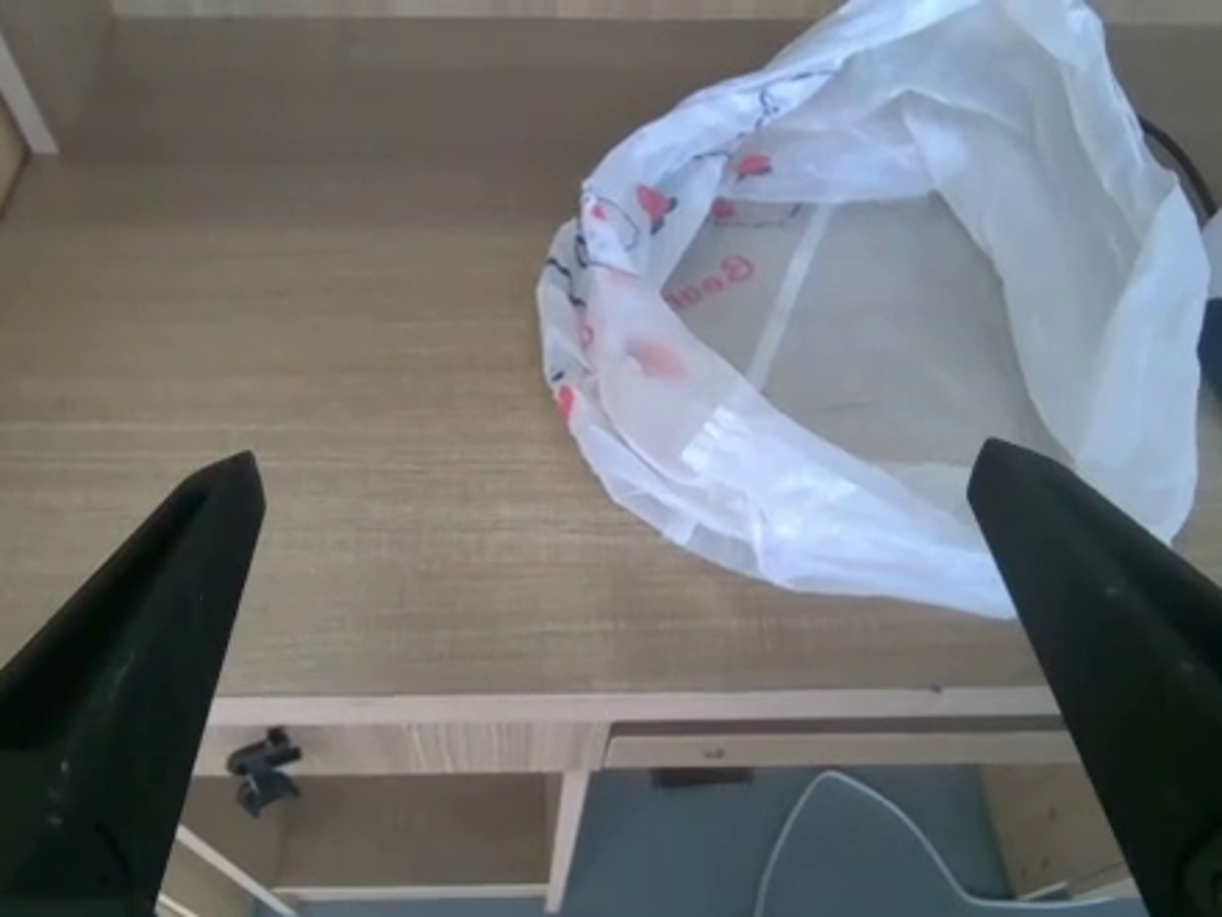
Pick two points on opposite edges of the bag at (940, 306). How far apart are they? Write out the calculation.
True size: about 25.6 cm
Opposite edges: (598, 478), (1182, 186)
Size in pixels = sqrt((1182 - 598)^2 + (478 - 186)^2) = 653 px
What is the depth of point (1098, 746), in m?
0.096
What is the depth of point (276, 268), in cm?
45.0
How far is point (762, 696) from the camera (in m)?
0.346
